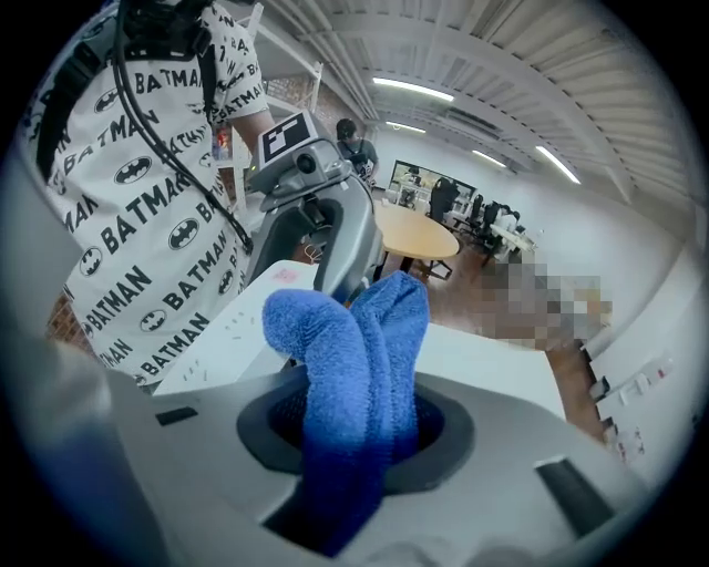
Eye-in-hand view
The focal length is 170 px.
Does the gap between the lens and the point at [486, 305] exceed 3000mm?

Nope.

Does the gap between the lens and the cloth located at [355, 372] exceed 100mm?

Nope.

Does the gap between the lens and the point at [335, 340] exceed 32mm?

Yep.

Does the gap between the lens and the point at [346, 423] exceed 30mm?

Yep.

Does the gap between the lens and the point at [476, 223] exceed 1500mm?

Yep.

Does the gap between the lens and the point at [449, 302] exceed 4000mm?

Nope.

